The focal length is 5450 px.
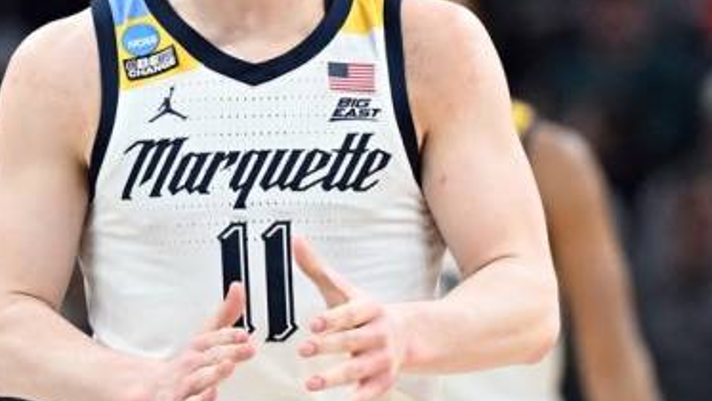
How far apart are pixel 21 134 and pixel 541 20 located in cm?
2110

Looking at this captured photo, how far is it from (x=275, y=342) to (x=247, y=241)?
0.61ft

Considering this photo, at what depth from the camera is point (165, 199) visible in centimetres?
969

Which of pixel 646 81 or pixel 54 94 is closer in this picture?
pixel 54 94

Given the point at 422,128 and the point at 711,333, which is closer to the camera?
the point at 422,128

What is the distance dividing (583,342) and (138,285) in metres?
6.29

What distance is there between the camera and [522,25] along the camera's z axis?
98.6ft

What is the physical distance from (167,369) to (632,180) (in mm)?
18892

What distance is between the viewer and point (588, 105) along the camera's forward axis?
92.6ft

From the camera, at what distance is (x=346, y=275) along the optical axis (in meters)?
9.65

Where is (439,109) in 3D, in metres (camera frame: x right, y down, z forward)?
(0.15, -0.16, 9.77)

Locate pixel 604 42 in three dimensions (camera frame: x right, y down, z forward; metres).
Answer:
(1.34, -0.85, 29.34)

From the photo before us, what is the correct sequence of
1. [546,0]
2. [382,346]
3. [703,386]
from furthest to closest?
[546,0]
[703,386]
[382,346]

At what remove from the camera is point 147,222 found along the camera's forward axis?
972 centimetres

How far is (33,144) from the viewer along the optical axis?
9743mm

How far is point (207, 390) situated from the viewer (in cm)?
864

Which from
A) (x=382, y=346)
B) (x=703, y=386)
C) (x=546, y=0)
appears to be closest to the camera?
(x=382, y=346)

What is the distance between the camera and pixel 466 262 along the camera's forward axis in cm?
962

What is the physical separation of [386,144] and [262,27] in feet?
1.24

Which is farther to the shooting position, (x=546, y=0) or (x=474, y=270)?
(x=546, y=0)

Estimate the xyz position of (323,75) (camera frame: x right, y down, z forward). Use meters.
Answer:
(-0.06, -0.22, 9.77)

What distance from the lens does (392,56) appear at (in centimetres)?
982

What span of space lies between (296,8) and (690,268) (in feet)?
54.6
